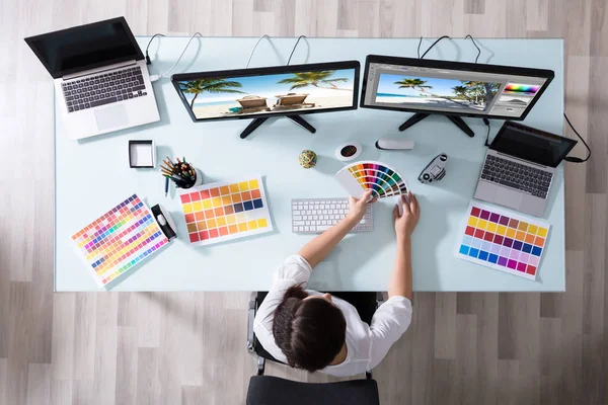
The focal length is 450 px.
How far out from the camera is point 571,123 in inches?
96.0

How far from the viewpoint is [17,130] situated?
247 cm

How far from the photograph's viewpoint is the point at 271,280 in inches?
66.6

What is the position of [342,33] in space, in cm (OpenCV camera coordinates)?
(21, -94, 248)

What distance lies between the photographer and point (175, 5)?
247cm

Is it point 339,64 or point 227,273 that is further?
point 227,273

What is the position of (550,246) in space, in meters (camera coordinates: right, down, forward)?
(0.92, 0.16, 1.67)

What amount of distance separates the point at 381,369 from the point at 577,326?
3.49 feet

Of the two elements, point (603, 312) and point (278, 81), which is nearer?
point (278, 81)

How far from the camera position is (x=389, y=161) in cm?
171

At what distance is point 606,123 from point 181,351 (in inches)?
103

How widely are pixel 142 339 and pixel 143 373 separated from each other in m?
0.18

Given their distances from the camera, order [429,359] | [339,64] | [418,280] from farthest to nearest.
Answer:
[429,359], [418,280], [339,64]

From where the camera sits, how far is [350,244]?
1692 mm

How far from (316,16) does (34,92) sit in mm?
1615

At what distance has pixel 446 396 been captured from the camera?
2369 millimetres

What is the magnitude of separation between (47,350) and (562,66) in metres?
2.83

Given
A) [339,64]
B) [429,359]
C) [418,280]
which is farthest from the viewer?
[429,359]

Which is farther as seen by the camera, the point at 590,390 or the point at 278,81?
the point at 590,390

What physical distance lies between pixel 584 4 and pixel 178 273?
2.55m

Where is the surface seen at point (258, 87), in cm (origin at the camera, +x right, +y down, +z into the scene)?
(-14, -36, 142)

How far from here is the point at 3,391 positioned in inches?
96.7

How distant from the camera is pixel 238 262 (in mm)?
1694
